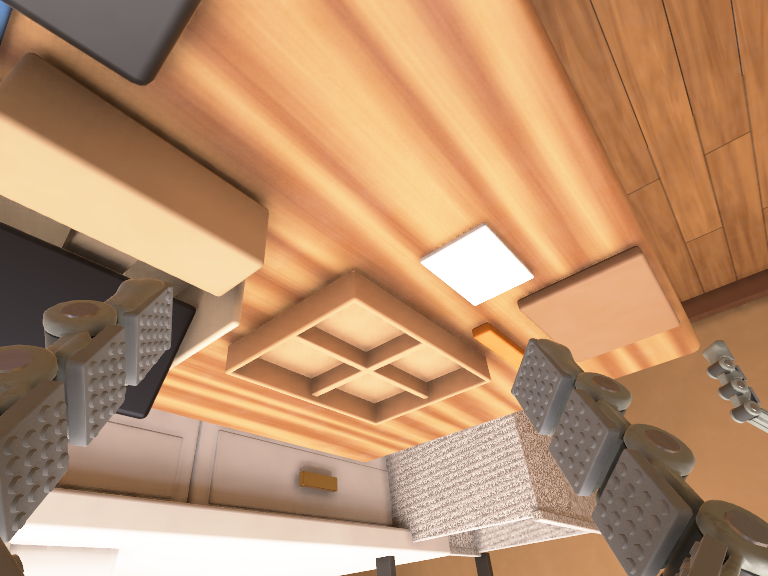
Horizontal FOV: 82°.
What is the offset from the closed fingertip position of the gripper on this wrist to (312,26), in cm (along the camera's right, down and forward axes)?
(-2.8, -15.3, 8.3)

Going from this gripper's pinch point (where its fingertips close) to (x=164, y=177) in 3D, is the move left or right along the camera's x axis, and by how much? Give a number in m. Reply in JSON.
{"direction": "left", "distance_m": 0.114}

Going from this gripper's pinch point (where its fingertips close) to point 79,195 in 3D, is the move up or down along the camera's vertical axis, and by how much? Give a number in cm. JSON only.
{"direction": "up", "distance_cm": 6.5}

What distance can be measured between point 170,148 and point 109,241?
65mm

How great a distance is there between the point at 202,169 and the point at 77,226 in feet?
0.25

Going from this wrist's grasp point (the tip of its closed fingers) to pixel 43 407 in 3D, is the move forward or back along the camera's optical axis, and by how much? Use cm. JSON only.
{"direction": "back", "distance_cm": 6.8}

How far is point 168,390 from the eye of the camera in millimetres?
546

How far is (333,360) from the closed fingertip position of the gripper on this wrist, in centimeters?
36.9

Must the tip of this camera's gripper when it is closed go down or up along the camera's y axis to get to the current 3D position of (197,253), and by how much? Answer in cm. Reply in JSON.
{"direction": "up", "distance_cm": 3.9}

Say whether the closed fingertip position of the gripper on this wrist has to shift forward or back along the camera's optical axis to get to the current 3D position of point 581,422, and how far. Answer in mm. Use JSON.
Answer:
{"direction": "back", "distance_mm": 29}

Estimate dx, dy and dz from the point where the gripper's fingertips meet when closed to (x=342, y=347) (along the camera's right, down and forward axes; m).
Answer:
(-0.034, 0.045, 0.320)

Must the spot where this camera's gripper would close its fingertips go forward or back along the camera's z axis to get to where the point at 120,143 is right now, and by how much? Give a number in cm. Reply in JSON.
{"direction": "forward", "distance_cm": 8.9}

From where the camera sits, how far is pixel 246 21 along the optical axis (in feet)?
0.74

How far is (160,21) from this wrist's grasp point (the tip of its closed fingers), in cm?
17.1

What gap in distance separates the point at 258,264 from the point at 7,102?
0.14 meters

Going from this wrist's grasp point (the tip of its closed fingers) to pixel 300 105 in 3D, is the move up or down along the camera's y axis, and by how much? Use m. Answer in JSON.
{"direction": "up", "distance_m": 0.126}

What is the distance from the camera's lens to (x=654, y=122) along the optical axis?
1304mm

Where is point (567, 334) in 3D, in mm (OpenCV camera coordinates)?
(202, 51, 490)

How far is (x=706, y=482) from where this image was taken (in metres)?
1.85

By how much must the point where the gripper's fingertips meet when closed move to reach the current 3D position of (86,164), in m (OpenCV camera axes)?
(-0.135, -0.078, 0.068)
